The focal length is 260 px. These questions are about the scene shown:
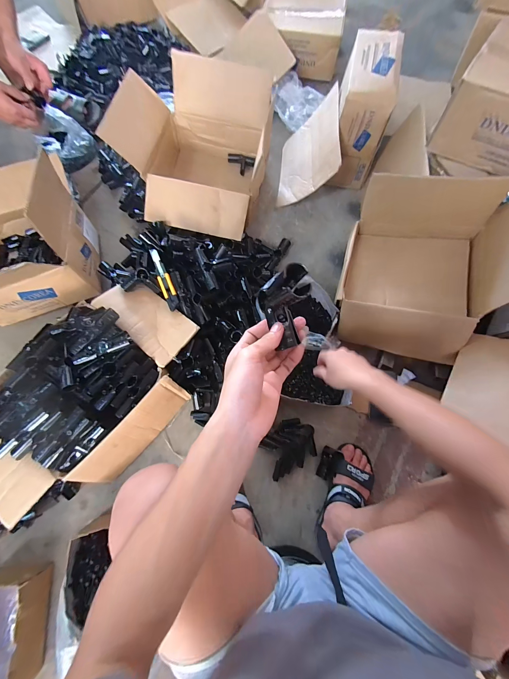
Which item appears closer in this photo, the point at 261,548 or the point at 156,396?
the point at 261,548

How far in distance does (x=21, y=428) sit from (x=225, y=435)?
0.536m

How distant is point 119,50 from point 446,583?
1852mm

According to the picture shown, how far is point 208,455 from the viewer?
0.830 ft

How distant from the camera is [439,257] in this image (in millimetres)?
735

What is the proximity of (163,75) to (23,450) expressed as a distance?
58.63 inches

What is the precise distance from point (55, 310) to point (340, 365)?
2.740ft

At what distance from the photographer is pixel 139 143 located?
76.9cm

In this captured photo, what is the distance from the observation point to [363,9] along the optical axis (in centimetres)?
137.2

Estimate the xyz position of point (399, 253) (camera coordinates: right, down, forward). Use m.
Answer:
(0.431, -0.256, 0.772)

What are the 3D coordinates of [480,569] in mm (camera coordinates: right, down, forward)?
(273, 277, 312)

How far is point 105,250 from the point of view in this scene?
2.859ft

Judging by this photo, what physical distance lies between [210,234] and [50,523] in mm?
894

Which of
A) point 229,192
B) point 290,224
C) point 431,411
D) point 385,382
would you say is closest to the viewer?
point 431,411

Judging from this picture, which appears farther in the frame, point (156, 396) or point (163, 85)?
point (163, 85)

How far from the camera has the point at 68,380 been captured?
57.3 centimetres

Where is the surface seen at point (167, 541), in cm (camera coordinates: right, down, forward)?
(-7.9, 18.4, 23.6)

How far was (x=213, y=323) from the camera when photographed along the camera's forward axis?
727 millimetres

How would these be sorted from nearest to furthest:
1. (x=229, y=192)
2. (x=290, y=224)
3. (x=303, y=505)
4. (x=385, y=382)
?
(x=385, y=382)
(x=303, y=505)
(x=229, y=192)
(x=290, y=224)

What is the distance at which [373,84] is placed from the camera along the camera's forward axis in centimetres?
71.8

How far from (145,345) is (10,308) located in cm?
40.8

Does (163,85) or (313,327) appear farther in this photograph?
(163,85)

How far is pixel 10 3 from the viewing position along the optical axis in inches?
30.32
